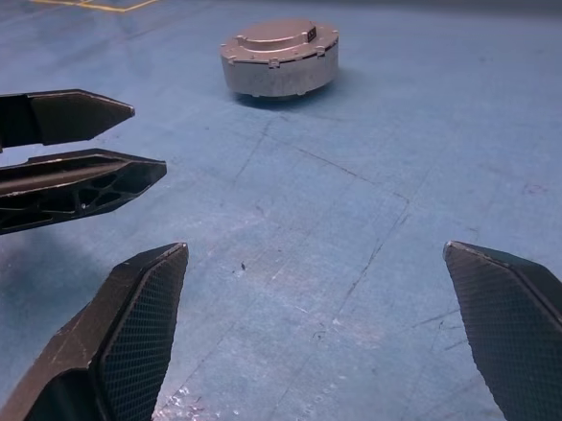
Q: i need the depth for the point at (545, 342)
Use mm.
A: About 66 mm from the camera.
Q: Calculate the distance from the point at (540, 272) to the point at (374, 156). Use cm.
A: It's about 15.9 cm.
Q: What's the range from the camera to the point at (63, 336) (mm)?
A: I'd say 63 mm.
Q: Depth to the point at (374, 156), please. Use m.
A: Maybe 0.227 m.
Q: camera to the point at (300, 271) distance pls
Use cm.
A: About 17.0 cm.
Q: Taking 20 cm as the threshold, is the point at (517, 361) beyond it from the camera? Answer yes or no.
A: no
